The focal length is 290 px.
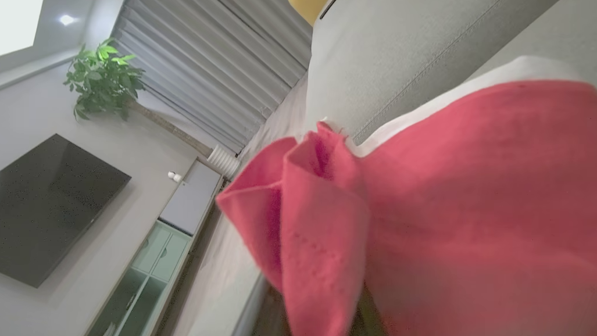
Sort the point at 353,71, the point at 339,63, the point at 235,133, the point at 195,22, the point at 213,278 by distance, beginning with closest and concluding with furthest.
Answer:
the point at 353,71 < the point at 339,63 < the point at 213,278 < the point at 195,22 < the point at 235,133

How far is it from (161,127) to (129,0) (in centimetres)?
145.5

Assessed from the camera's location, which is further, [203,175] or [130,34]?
[130,34]

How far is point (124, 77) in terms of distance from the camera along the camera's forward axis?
308.5 centimetres

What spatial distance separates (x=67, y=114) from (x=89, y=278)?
1.706 m

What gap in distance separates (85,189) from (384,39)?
2.694m

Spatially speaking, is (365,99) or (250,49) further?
(250,49)

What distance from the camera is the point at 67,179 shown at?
235.4 centimetres

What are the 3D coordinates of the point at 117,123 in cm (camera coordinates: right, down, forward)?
(-197.8, -48.2, 321.7)

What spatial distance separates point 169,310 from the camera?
2.245 m

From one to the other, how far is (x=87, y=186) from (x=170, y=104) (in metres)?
1.889

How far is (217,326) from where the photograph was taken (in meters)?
0.434

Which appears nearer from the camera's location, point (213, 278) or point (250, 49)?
point (213, 278)

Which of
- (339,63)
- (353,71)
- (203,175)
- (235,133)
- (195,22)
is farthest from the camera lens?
(235,133)

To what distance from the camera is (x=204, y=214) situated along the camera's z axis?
2.711 metres

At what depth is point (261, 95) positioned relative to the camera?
152.77 inches

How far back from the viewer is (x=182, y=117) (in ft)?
13.246

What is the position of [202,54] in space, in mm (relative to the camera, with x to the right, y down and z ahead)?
(-1171, -1386, 3658)

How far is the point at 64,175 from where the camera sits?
7.751ft

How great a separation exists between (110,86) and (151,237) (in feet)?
5.804

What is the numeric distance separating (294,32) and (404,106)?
333.0 centimetres

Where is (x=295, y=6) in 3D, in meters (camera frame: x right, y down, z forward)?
(-0.022, -1.402, 2.591)

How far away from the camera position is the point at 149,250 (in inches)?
84.94
